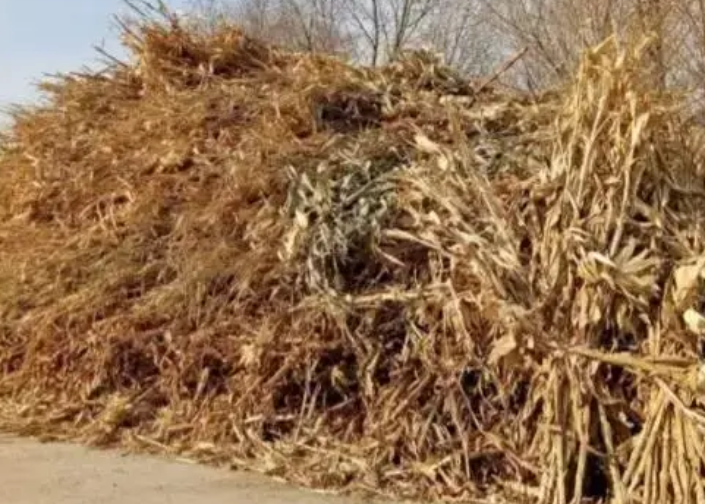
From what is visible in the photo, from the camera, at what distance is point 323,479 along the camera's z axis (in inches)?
210

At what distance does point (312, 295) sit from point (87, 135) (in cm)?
346

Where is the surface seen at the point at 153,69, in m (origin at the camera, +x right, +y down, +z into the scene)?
(-1.72, -1.58, 8.83)

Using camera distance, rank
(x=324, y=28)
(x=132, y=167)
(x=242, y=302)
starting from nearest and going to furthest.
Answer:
(x=242, y=302) → (x=132, y=167) → (x=324, y=28)

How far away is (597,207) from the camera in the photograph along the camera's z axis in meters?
5.41

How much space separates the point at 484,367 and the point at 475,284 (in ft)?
1.52

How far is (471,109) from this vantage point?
24.2 feet

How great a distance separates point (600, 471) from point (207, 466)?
211cm

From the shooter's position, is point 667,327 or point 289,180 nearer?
point 667,327

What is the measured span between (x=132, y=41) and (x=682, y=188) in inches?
208

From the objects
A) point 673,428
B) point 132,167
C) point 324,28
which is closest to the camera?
point 673,428

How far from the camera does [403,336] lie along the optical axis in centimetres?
581

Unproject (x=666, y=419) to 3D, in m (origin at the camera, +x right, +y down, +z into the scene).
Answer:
(1.45, 0.77, 4.76)

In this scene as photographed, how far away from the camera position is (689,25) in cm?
1338

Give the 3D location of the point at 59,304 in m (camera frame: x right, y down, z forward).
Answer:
(-2.04, 0.36, 7.14)

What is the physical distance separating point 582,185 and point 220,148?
3063 mm

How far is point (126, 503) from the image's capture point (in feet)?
16.1

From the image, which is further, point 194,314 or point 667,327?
point 194,314

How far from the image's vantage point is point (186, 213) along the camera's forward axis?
7.22 meters

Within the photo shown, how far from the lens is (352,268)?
627 cm

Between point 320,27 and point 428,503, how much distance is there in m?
19.3

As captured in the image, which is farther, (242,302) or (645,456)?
(242,302)

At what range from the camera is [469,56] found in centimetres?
2056
